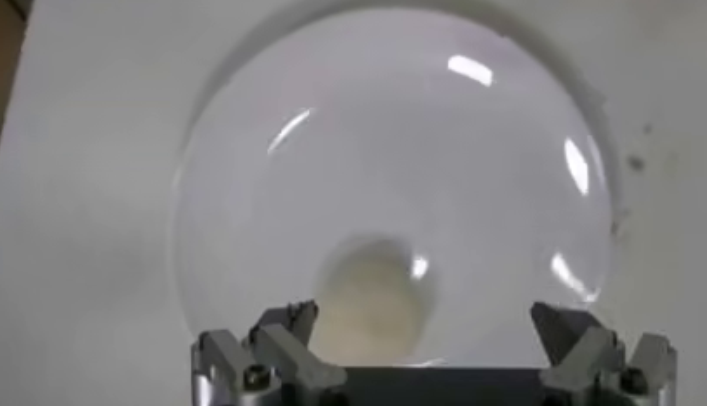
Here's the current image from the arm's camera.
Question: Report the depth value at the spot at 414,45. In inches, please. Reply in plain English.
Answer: The spot at 414,45 sits 15.8 inches from the camera.

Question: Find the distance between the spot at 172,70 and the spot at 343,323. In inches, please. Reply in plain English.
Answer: A straight line from the spot at 172,70 to the spot at 343,323 would be 8.7 inches long.

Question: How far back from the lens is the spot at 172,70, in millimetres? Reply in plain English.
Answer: From the lens, the spot at 172,70 is about 411 millimetres away.

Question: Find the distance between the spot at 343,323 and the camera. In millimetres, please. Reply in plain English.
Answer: Seen from the camera, the spot at 343,323 lies at a depth of 439 millimetres.

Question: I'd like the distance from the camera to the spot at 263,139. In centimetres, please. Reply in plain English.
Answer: The spot at 263,139 lies at roughly 41.2 centimetres from the camera.

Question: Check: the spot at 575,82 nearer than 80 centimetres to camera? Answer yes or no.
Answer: yes

